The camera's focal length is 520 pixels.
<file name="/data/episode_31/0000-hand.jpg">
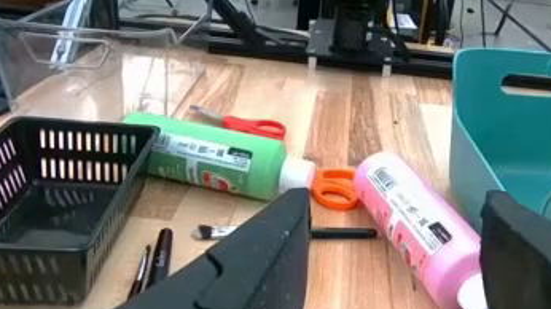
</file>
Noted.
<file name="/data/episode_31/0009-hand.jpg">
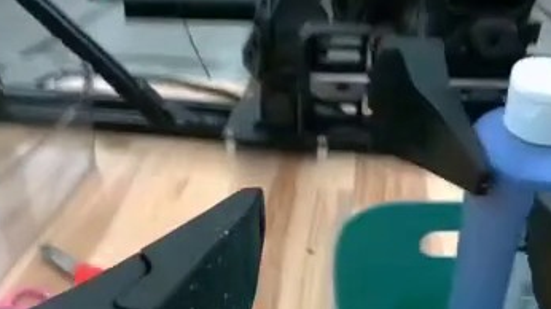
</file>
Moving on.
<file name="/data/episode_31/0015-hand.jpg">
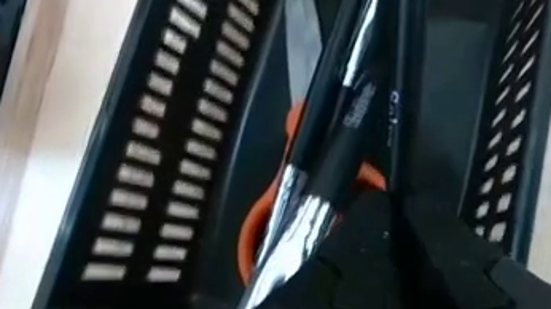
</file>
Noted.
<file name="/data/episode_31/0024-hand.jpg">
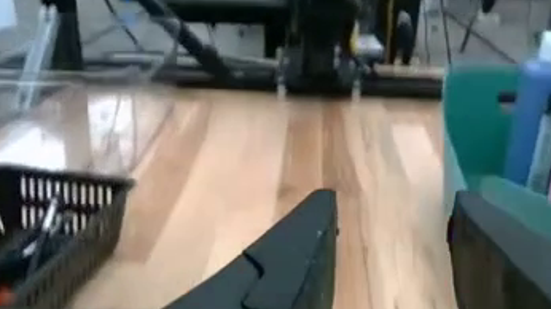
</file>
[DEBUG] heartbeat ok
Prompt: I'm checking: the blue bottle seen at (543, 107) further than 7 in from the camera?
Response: yes

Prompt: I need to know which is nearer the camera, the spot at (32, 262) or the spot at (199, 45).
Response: Comparing the spot at (32, 262) with the spot at (199, 45), the nearer to the camera is the spot at (32, 262).

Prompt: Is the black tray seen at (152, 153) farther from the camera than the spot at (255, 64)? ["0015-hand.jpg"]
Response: no

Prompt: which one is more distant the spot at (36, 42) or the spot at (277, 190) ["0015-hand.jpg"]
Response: Of the spot at (36, 42) and the spot at (277, 190), the one with the larger depth is the spot at (36, 42).

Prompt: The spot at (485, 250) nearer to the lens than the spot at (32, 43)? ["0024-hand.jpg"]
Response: yes

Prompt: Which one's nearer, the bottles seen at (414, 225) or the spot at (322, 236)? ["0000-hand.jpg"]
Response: Comparing how far the bottles seen at (414, 225) and the spot at (322, 236) are from the camera, the nearer is the bottles seen at (414, 225).

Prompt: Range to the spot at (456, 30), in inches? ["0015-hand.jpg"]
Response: Seen from the camera, the spot at (456, 30) lies at a depth of 6.6 in.

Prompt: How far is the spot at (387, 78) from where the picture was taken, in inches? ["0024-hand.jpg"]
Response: The range from the camera to the spot at (387, 78) is 30.9 in.

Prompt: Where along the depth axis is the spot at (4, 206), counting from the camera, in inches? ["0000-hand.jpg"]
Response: Seen from the camera, the spot at (4, 206) lies at a depth of 15.9 in.

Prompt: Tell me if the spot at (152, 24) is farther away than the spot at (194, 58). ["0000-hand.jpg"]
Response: yes

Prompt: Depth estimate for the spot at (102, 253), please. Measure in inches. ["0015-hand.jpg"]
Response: The distance from the camera to the spot at (102, 253) is 6.0 in.

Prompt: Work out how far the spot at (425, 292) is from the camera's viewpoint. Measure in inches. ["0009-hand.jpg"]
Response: Along the camera's viewing axis, the spot at (425, 292) is 14.0 in out.

